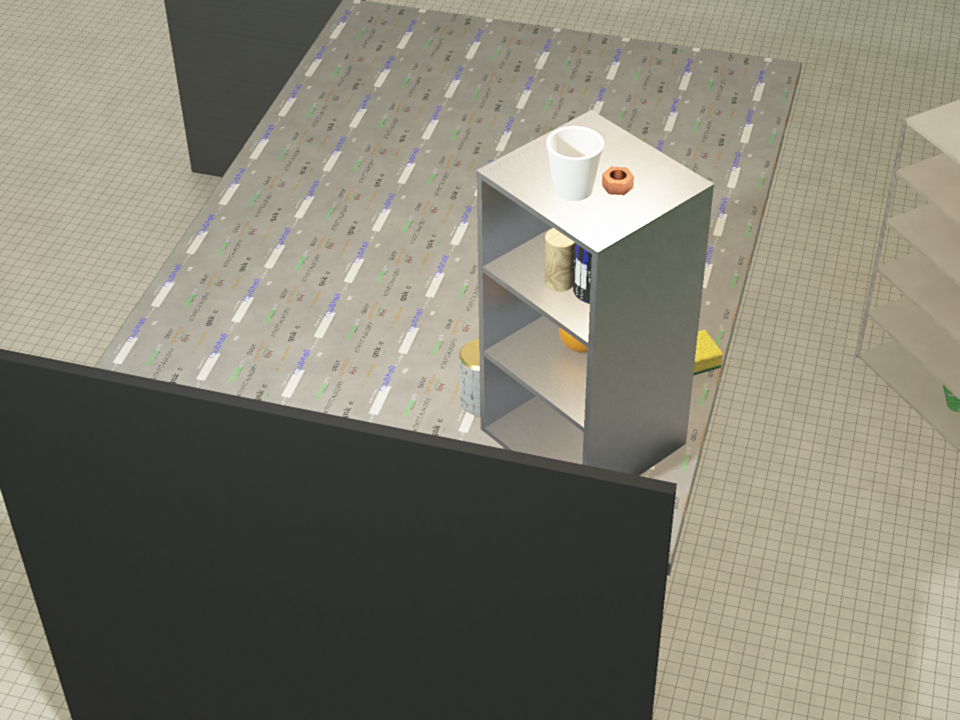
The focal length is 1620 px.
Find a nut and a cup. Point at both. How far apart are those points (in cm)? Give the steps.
Nut: at (617, 180), depth ≈ 220.6 cm
Cup: at (574, 161), depth ≈ 214.7 cm
Offset in the image plane ≈ 6.5 cm
Depth offset = 220.6 − 214.7 = 5.9 cm
Straight-line distance = √(offset in the image plane² + depth offset²) = √(6.5² + 5.9²) = 8.8 cm
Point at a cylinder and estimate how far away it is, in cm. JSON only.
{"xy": [558, 261], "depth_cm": 228.6}
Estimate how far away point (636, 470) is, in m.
2.512
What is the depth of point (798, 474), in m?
3.545
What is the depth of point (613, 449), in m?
2.428
